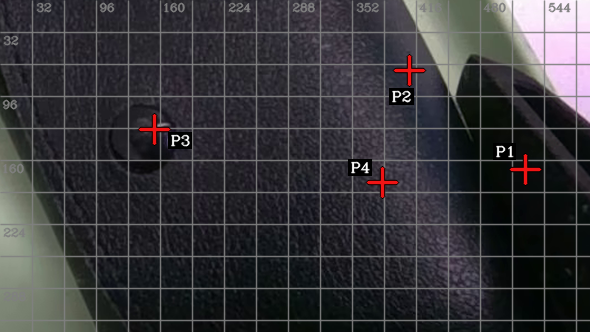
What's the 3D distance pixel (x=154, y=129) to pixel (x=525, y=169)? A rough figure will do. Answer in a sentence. It comes to 53 mm.
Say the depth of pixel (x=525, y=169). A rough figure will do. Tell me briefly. 111 mm from the camera.
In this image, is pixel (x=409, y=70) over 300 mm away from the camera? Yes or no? No
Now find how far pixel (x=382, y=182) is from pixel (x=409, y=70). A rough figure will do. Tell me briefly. Just about 18 mm.
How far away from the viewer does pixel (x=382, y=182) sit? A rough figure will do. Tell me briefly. 107 mm from the camera.
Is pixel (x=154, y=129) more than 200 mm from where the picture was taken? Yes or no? No
